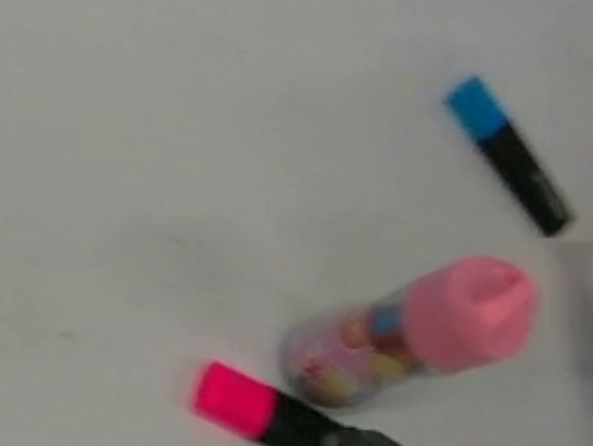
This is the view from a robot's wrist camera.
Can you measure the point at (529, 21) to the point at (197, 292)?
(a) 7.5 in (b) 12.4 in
(b) 12.4 in

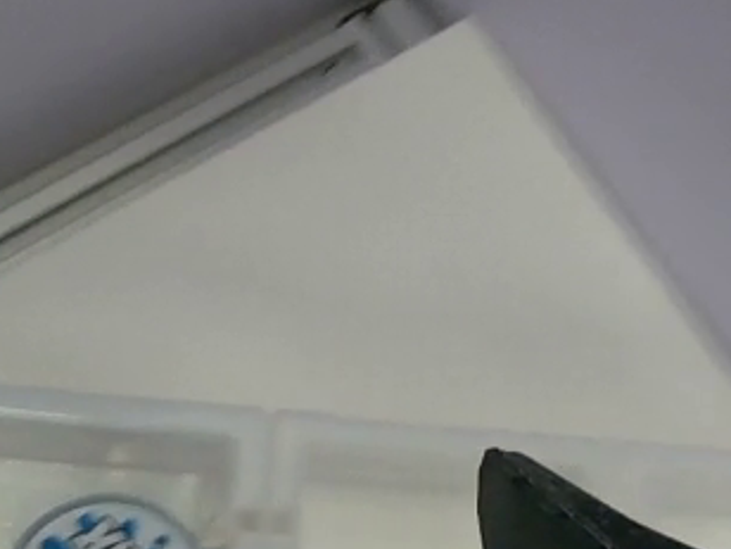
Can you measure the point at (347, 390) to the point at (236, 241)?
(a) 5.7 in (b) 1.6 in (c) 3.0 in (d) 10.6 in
(c) 3.0 in

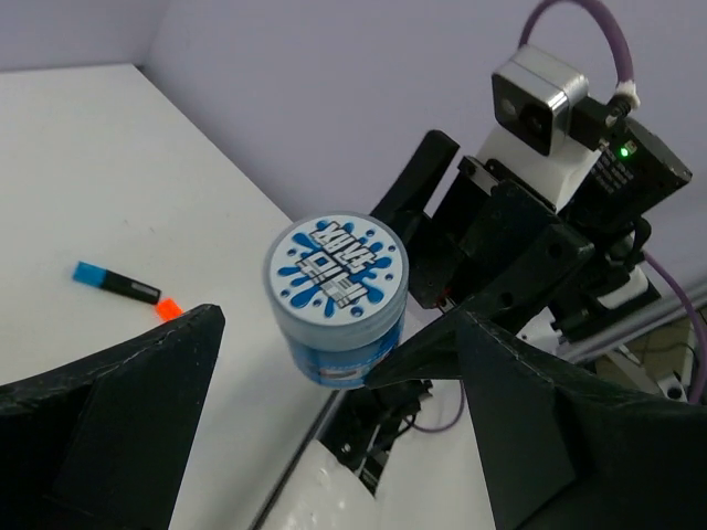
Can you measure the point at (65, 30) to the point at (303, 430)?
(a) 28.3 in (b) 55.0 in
(a) 28.3 in

